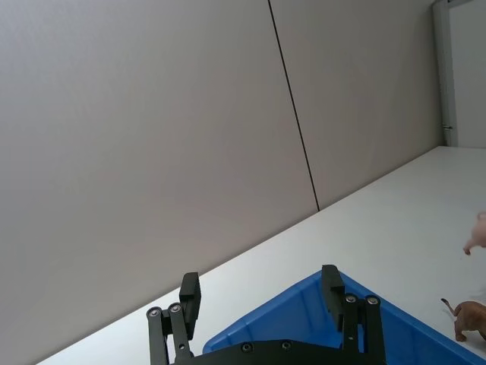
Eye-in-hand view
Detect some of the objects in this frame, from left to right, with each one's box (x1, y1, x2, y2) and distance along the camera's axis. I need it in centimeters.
blue plastic bin: [203, 271, 486, 365], 33.1 cm
brown toy animal: [441, 298, 486, 341], 28.2 cm

